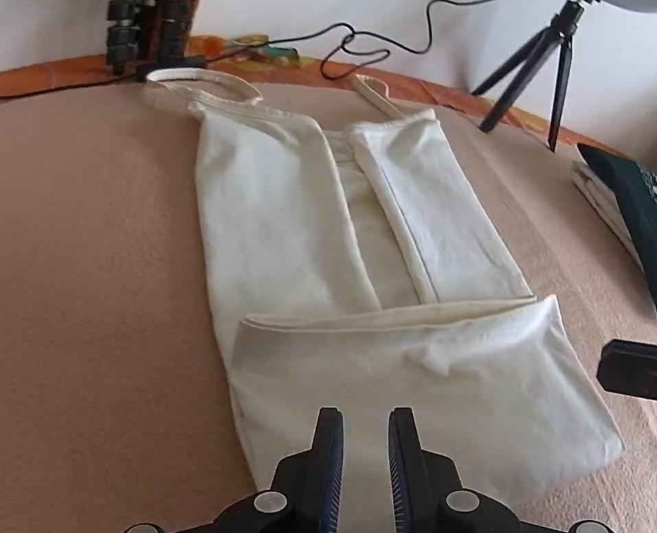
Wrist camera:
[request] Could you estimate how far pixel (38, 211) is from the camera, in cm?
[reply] 21.4 cm
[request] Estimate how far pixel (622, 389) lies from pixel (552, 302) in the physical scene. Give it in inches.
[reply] 4.1 in
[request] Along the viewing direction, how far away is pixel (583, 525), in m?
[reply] 0.058 m
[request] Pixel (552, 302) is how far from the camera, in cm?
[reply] 24.3 cm
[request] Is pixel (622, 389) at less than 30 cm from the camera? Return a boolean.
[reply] true
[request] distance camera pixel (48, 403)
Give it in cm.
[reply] 14.7 cm
